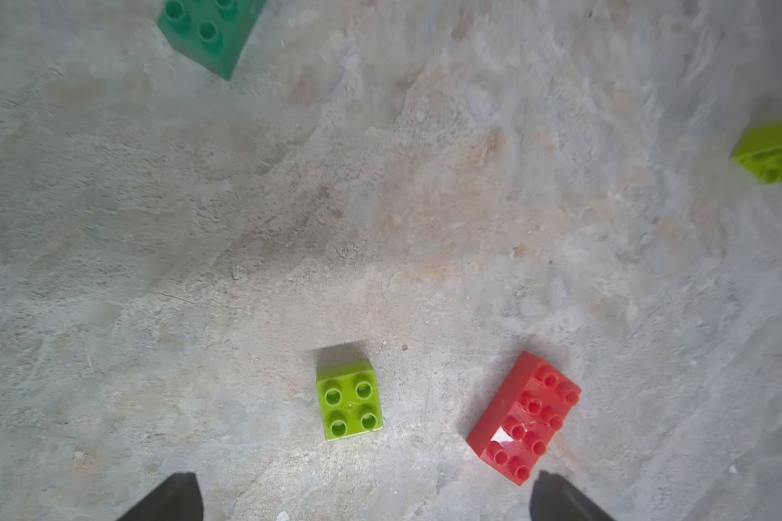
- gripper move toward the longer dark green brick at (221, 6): Left 6.6 cm; up 11.9 cm; forward 13.5 cm.
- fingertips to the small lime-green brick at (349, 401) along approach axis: 7.8 cm.
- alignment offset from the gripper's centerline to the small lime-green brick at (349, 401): Left 0.9 cm; down 4.6 cm.
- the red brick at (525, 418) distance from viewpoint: 20.0 cm.
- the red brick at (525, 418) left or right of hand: Right.
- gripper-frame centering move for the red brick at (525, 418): Right 8.7 cm; down 6.5 cm.
